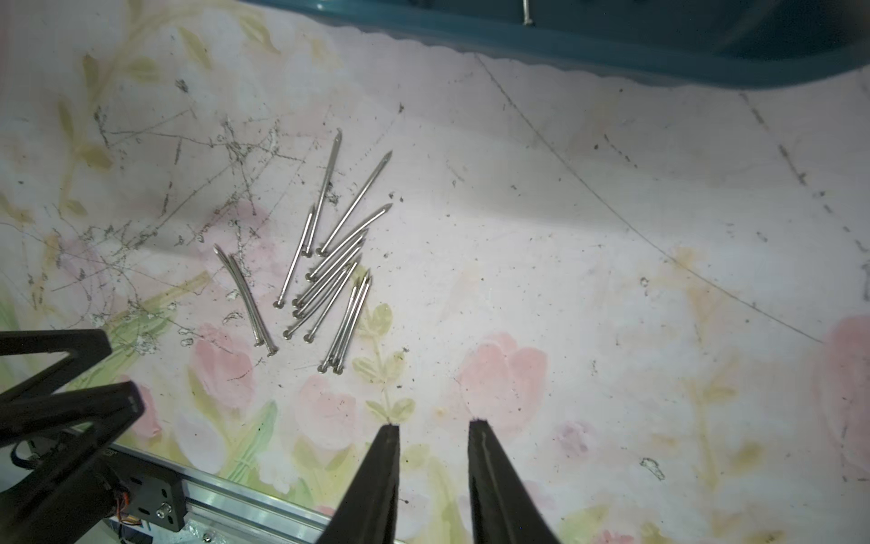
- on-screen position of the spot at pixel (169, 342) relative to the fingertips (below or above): above
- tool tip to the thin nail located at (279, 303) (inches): 6
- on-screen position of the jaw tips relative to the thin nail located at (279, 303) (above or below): below
